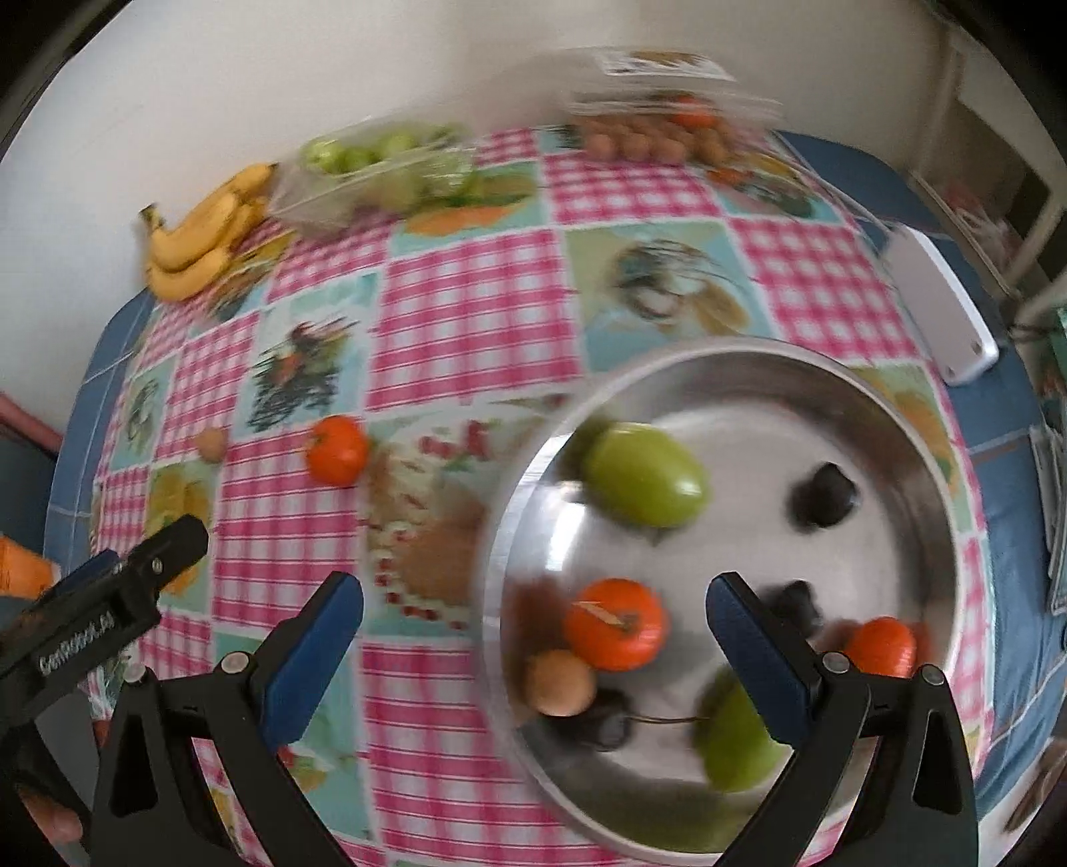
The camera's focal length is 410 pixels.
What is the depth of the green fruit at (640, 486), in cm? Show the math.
True size ≈ 4.1 cm
Edge pixels: (617, 520), (674, 439)
Size in pixels = sqrt((674 - 617)^2 + (520 - 439)^2) = 99 px
Depth = focal length * true size / size in pixels = 410 * 4.1 / 99 = 17.0 cm
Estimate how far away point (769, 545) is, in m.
0.168
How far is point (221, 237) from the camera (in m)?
0.306
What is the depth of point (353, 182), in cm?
23.8
